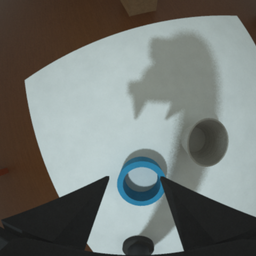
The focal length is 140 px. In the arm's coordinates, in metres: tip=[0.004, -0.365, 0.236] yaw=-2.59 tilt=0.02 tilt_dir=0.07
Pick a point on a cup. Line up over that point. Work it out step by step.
Cup: at (206, 142)
Where the gripper would land: (136, 152)
Gap right in the picture ≈ 0.164 m
Gap up in the picture ≈ 0.022 m
Picture right, in the arm's axes = (cos(yaw), sin(yaw)) = (cos(-2.59), sin(-2.59)) = (-0.852, -0.524)
Picture up, in the arm's axes = (-sin(yaw), cos(yaw)) = (0.524, -0.852)
Move = gap right * picture right + gap up * picture up = 0.164 * (-0.852, -0.524) + 0.022 * (0.524, -0.852) = (-0.128, -0.105) m
Target = tip + move = (0.004, -0.365) + (-0.128, -0.105) = (-0.124, -0.470) m
Length of the move = sqrt((-0.128)^2 + (-0.105)^2) = 0.166 m
Already lined up (within 0.02 m)? 0.166 >= 0.02, so no
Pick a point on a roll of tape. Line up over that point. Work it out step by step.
Roll of tape: at (138, 195)
Where the gripper would land: (136, 152)
Gap right in the picture ≈ 0.007 m
Gap up in the picture ≈ -0.097 m
Picture right, in the arm's axes = (cos(yaw), sin(yaw)) = (cos(-2.59), sin(-2.59)) = (-0.852, -0.524)
Picture up, in the arm's axes = (-sin(yaw), cos(yaw)) = (0.524, -0.852)
Move = gap right * picture right + gap up * picture up = 0.007 * (-0.852, -0.524) + (-0.097) * (0.524, -0.852) = (-0.057, 0.079) m
Target = tip + move = (0.004, -0.365) + (-0.057, 0.079) = (-0.053, -0.286) m
Length of the move = sqrt((-0.057)^2 + 0.079^2) = 0.097 m
Already lined up (within 0.02 m)? 0.097 >= 0.02, so no
